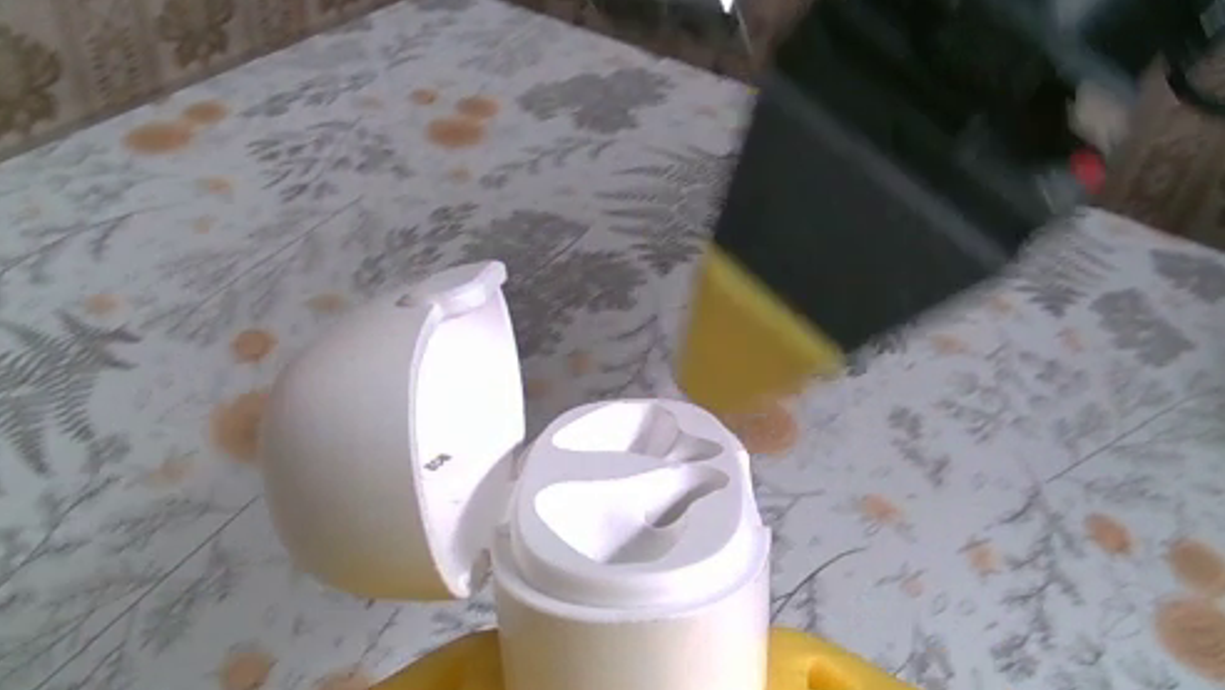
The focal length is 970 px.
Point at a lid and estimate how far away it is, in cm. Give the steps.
Location: (394, 422)
Edge pixels: (381, 301), (406, 599)
Size in the image = √((406 − 381)² + (599 − 301)²) = 299 px
Physical size ≈ 2.1 cm
Distance from the camera = focal length × physical size / size in the image = 970 × 2.1 / 299 = 6.8 cm
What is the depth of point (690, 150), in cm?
66.0
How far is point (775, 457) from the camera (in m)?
0.443
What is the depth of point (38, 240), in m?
0.500
